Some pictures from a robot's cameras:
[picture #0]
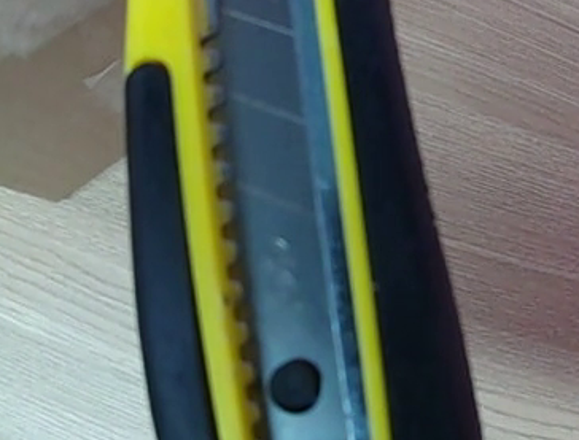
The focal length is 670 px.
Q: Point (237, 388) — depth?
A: 6.2 centimeters
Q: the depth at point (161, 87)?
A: 6.5 centimeters
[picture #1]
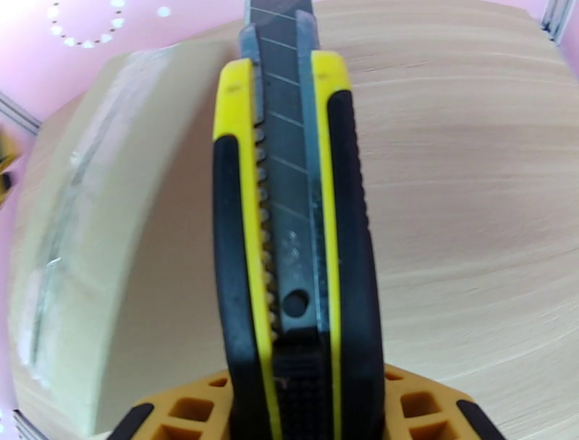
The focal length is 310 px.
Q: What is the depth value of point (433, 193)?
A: 25.9 centimeters
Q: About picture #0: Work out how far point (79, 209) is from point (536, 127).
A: 17.4 centimeters
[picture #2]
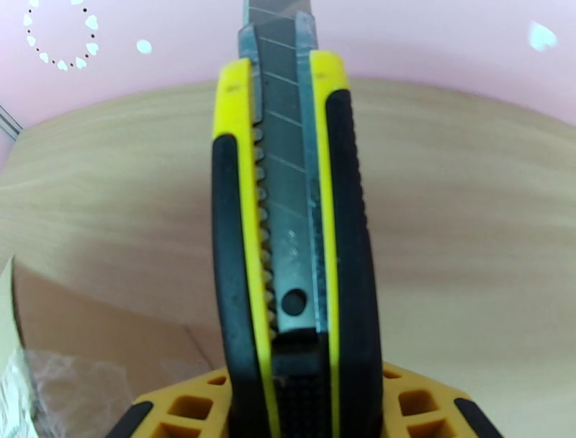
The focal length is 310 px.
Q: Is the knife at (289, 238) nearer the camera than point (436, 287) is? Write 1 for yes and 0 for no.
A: 1
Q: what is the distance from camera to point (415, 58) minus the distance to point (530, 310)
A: 7.3 centimeters
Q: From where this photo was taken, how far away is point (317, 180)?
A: 6.3 centimeters
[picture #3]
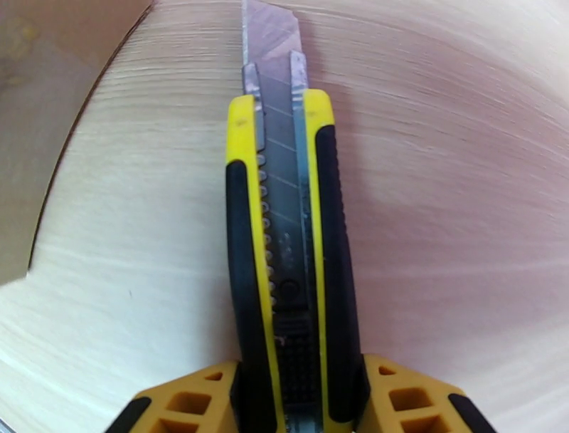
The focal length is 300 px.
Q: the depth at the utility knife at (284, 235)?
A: 7.8 centimeters
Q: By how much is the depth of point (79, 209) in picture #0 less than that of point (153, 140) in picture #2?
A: 6.2 centimeters
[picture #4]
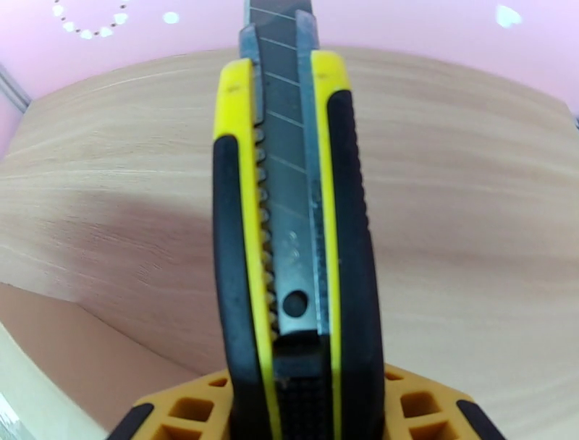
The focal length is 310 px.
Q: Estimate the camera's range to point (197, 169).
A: 30.1 centimeters
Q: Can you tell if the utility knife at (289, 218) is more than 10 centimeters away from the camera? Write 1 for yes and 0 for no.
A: 0
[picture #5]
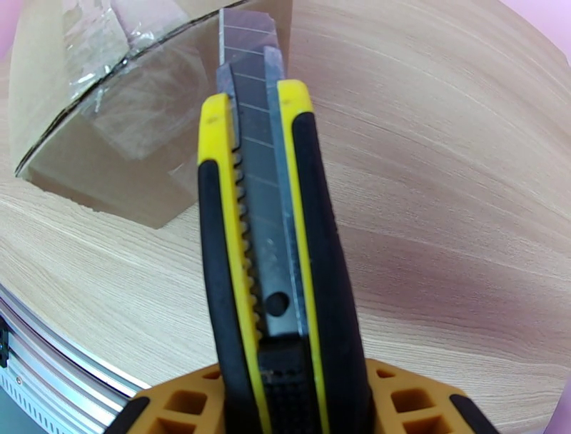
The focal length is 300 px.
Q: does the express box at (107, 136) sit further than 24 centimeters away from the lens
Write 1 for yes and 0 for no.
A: 0
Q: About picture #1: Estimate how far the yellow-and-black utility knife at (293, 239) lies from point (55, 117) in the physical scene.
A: 74.7 centimeters
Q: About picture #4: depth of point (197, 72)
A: 35.6 centimeters
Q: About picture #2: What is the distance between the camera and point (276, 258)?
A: 6.2 centimeters
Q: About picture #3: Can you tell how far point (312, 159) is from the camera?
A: 7.6 centimeters
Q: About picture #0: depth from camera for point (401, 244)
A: 6.0 centimeters
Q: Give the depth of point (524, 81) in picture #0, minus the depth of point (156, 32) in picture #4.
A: -9.9 centimeters
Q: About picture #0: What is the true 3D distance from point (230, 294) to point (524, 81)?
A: 20.9 centimeters
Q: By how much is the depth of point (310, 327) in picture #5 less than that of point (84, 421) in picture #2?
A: 13.5 centimeters
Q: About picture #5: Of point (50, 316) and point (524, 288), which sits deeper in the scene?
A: point (524, 288)
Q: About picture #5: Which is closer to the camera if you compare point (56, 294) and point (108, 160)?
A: point (108, 160)
